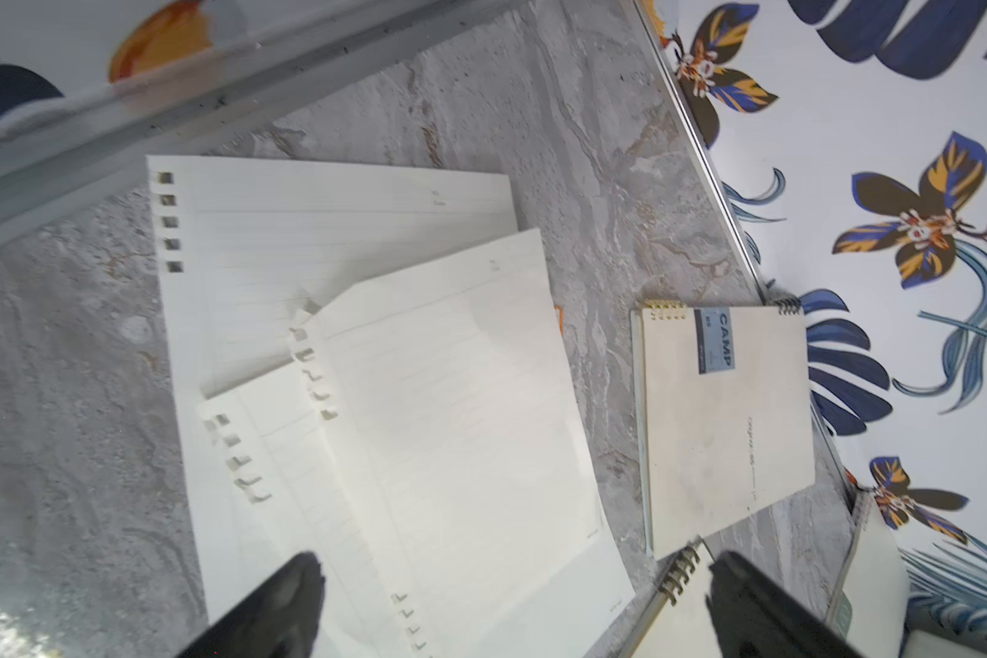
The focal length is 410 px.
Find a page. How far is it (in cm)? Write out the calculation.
Pixel: (457, 434)
Edges: (417, 267), (499, 621)
Apparent size = sqrt((499 - 417)^2 + (621 - 267)^2) = 363 px
Physical size: about 20.6 cm
Distance from the camera = focal length * physical size / apparent size = 410 * 20.6 / 363 = 23.3 cm
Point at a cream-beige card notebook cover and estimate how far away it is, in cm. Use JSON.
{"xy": [721, 366], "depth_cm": 37.9}
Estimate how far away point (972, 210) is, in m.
0.317
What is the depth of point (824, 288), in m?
0.426
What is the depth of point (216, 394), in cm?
18.8
